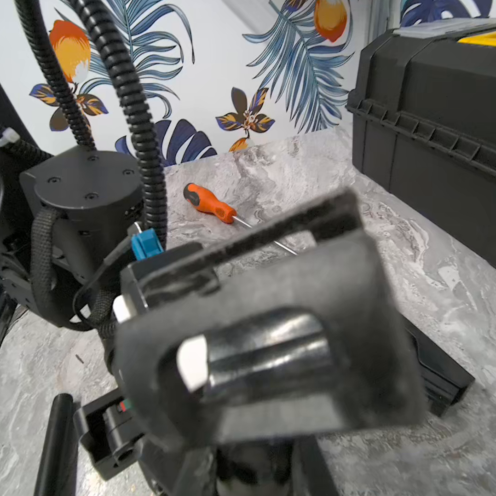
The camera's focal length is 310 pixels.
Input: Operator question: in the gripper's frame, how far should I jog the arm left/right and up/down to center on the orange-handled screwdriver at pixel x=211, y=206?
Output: Left 7.2 cm and down 5.4 cm
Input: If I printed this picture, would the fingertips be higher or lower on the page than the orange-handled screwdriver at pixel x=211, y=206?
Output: Lower
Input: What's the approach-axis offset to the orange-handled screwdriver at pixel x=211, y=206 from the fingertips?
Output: 39.3 cm
